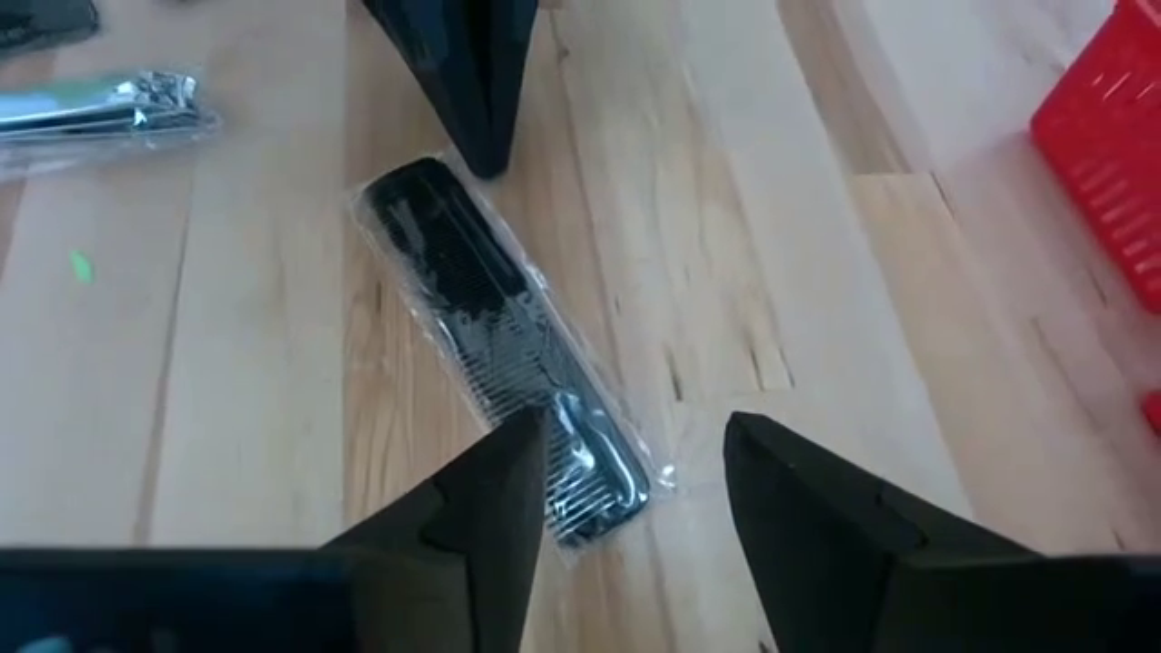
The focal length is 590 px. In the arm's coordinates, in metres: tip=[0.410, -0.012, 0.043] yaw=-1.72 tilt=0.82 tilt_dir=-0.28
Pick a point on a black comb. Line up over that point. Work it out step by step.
Black comb: at (499, 345)
Going straight down, the gripper lands at: (591, 485)
Offset right in the image ≈ -0.026 m
Offset up in the image ≈ 0.039 m
Image right, in the arm's axes = (cos(yaw), sin(yaw)) = (cos(-1.72), sin(-1.72)) = (-0.149, -0.989)
Image up, in the arm's axes = (-sin(yaw), cos(yaw)) = (0.989, -0.149)
Move = offset right × image right + offset up × image up = -0.026 × (-0.149, -0.989) + 0.039 × (0.989, -0.149) = (0.042, 0.020) m
Goal = tip + move = (0.410, -0.012) + (0.042, 0.020) = (0.452, 0.008) m
Distance to move = √(0.042² + 0.020²) = 0.047 m
Lined up already (within 0.02 m)? 0.047 ≥ 0.02, so no
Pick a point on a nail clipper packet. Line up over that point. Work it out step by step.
Nail clipper packet: at (91, 106)
Going straight down, the gripper lands at: (591, 485)
Offset right in the image ≈ -0.150 m
Offset up in the image ≈ 0.101 m
Image right, in the arm's axes = (cos(yaw), sin(yaw)) = (cos(-1.72), sin(-1.72)) = (-0.149, -0.989)
Image up, in the arm's axes = (-sin(yaw), cos(yaw)) = (0.989, -0.149)
Move = offset right × image right + offset up × image up = -0.150 × (-0.149, -0.989) + 0.101 × (0.989, -0.149) = (0.122, 0.133) m
Goal = tip + move = (0.410, -0.012) + (0.122, 0.133) = (0.532, 0.121) m
Distance to move = √(0.122² + 0.133²) = 0.180 m
Lined up already (within 0.02 m)? 0.180 ≥ 0.02, so no
